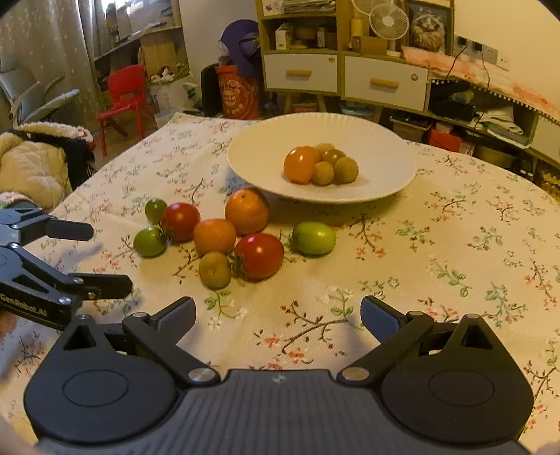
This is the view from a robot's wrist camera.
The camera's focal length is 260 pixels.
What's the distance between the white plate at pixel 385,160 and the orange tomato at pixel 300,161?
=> around 10.6cm
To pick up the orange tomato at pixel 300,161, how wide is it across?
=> around 3.2cm
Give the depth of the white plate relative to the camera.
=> around 27.6cm
